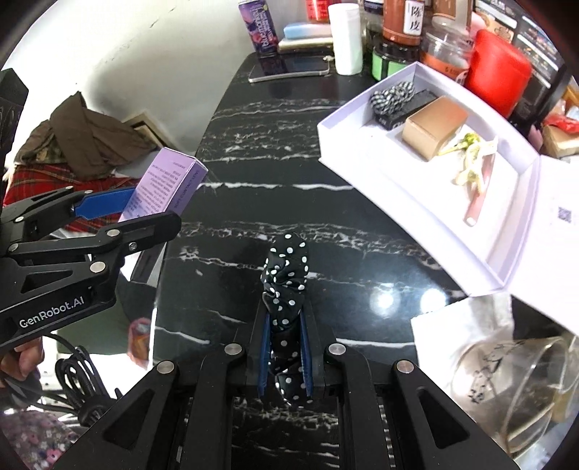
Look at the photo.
What's the distance to the spot at column 274, row 366 from the camera position (millimeters)? No need to be exact. Just the number.
103

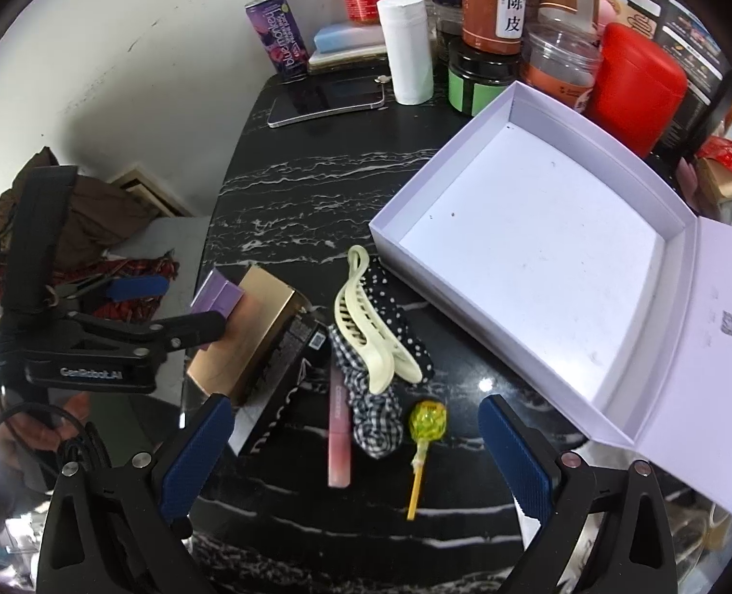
What's the distance to the spot at column 132, row 442 from the camera position (millimeters)? No need to be exact. Just the number.
696

